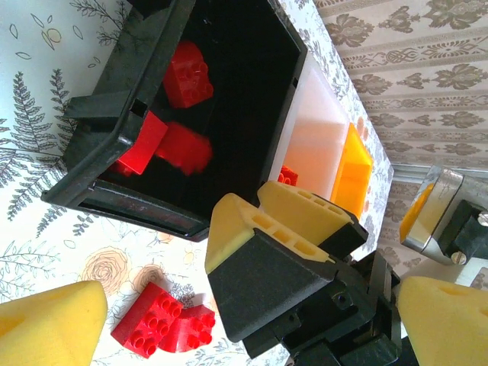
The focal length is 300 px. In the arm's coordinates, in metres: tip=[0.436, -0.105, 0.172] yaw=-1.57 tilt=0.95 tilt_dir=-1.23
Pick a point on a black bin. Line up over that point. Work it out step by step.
Black bin: pixel (255, 52)
Going straight down, the gripper lands at: (58, 215)
Error right in the image ~ 0.141 m
Error up in the image ~ 0.114 m
Image right, in the arm's axes = (cos(yaw), sin(yaw)) = (cos(-1.57), sin(-1.57)) = (0.001, -1.000)
Image up, in the arm's axes = (-sin(yaw), cos(yaw)) = (1.000, 0.001)
Move = error right * image right + error up * image up = 0.141 * (0.001, -1.000) + 0.114 * (1.000, 0.001) = (0.114, -0.141) m
New position = tip + move = (0.436, -0.105) + (0.114, -0.141) = (0.550, -0.246) m
Distance to move = sqrt(0.114**2 + (-0.141)**2) = 0.181 m
Lined up before the move (within 0.02 m)? 0.181 >= 0.02, so no
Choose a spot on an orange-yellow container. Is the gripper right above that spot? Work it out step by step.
Orange-yellow container: pixel (353, 175)
Going straight down, the gripper lands at: (58, 215)
Error right in the image ~ 0.359 m
Error up in the image ~ -0.016 m (as if seen from straight overhead; perspective puts the point's pixel above the landing spot)
Image right, in the arm's axes = (cos(yaw), sin(yaw)) = (cos(-1.57), sin(-1.57)) = (0.001, -1.000)
Image up, in the arm's axes = (-sin(yaw), cos(yaw)) = (1.000, 0.001)
Move = error right * image right + error up * image up = 0.359 * (0.001, -1.000) + (-0.016) * (1.000, 0.001) = (-0.016, -0.359) m
New position = tip + move = (0.436, -0.105) + (-0.016, -0.359) = (0.420, -0.464) m
Distance to move = sqrt((-0.016)**2 + (-0.359)**2) = 0.359 m
Lined up (within 0.02 m)? 0.359 >= 0.02, so no
